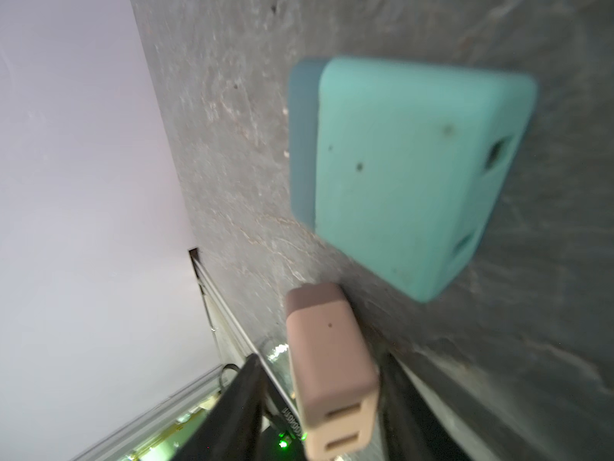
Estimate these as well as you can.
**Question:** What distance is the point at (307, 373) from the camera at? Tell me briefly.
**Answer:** The point at (307, 373) sits 3.4 inches from the camera.

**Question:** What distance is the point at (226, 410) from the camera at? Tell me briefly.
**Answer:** The point at (226, 410) sits 2.8 inches from the camera.

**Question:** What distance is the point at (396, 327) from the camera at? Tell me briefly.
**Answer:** The point at (396, 327) sits 3.6 inches from the camera.

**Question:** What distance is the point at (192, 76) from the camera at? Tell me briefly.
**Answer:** The point at (192, 76) sits 7.1 inches from the camera.

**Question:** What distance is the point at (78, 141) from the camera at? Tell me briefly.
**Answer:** The point at (78, 141) sits 12.1 inches from the camera.

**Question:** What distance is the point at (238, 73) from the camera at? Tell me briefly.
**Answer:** The point at (238, 73) sits 5.0 inches from the camera.

